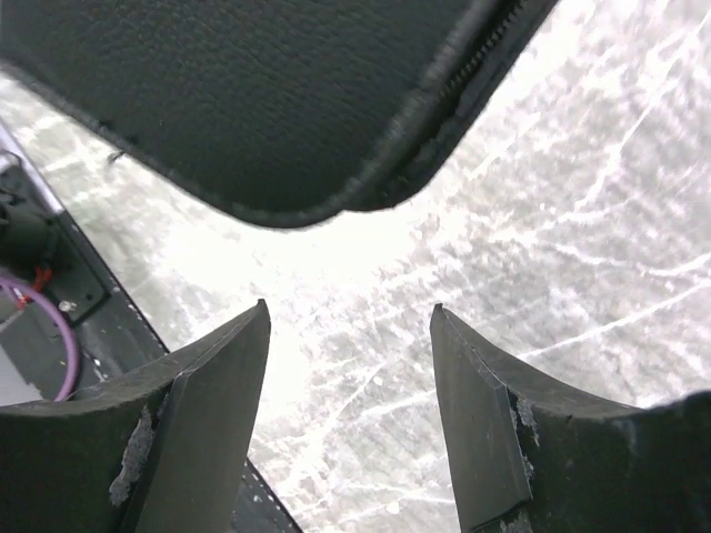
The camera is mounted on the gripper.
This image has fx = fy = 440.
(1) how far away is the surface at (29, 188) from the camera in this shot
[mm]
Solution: 476 millimetres.
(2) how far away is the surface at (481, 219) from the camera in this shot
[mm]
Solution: 422 millimetres.
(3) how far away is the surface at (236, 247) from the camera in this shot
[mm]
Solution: 440 millimetres.
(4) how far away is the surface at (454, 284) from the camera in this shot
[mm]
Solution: 410 millimetres.
